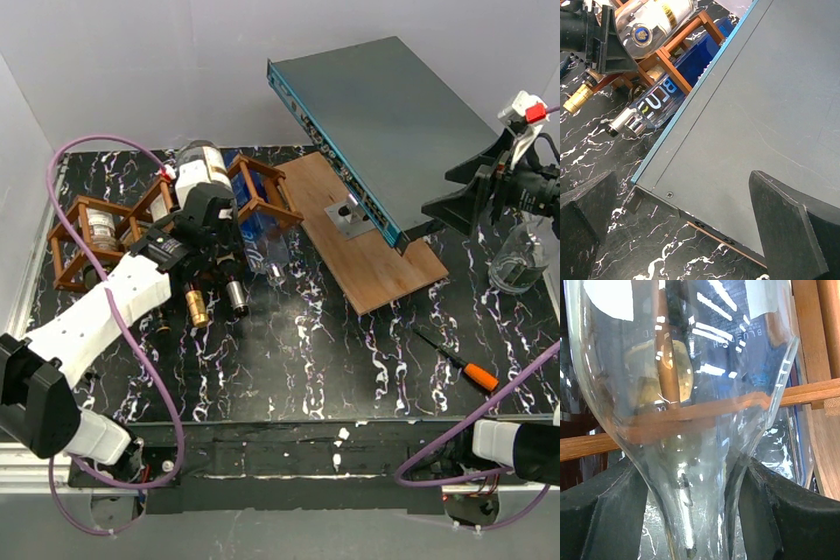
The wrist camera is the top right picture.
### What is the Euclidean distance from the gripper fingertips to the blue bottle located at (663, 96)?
393 mm.

